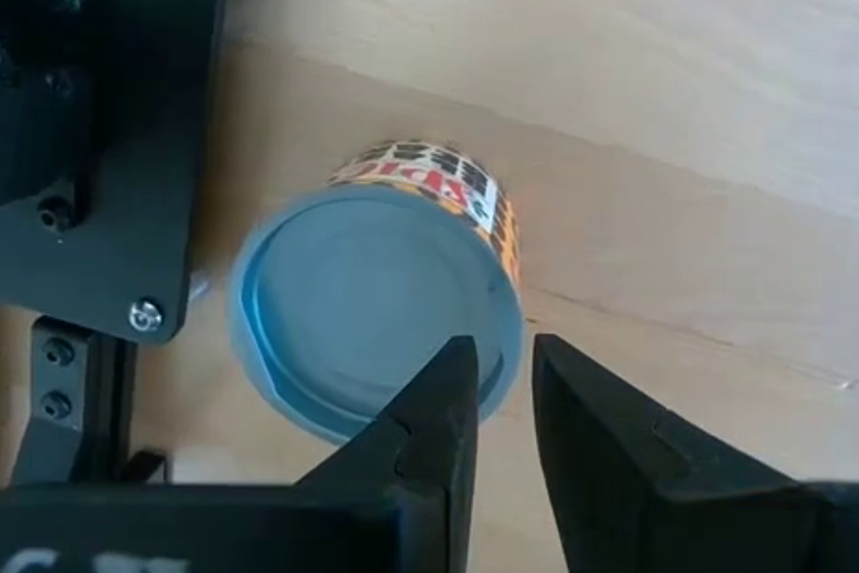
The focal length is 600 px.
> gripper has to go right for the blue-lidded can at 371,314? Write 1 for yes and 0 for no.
0
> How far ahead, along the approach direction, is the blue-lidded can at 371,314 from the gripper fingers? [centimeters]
2.3 cm
